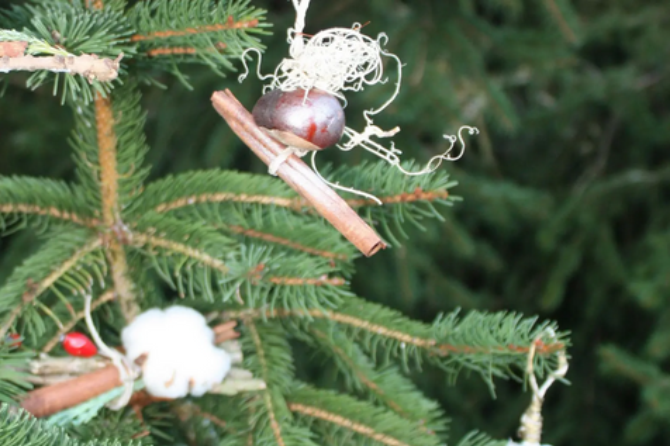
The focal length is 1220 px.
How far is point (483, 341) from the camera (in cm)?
48.3
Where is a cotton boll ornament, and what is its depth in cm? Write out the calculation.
Position in the image: (176, 352)
Edge pixels: (133, 321), (218, 383)
Span in pixels = sqrt((218 - 133)^2 + (383 - 321)^2) = 105 px
True span ≈ 4.2 cm
Distance from the camera = focal length * true span / span in pixels = 1220 * 4.2 / 105 = 48.8 cm
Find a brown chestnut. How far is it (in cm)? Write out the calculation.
Position in the image: (301, 117)
Edge pixels: (252, 110), (342, 125)
Span in pixels = sqrt((342 - 252)^2 + (125 - 110)^2) = 91 px
True span ≈ 3.2 cm
Distance from the camera = focal length * true span / span in pixels = 1220 * 3.2 / 91 = 42.9 cm
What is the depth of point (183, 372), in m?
0.481
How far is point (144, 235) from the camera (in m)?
0.496
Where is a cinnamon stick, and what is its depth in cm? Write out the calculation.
Position in the image: (299, 176)
Edge pixels: (211, 94), (379, 249)
Span in pixels = sqrt((379 - 211)^2 + (249 - 94)^2) = 229 px
True span ≈ 8.1 cm
Distance from the camera = focal length * true span / span in pixels = 1220 * 8.1 / 229 = 43.2 cm
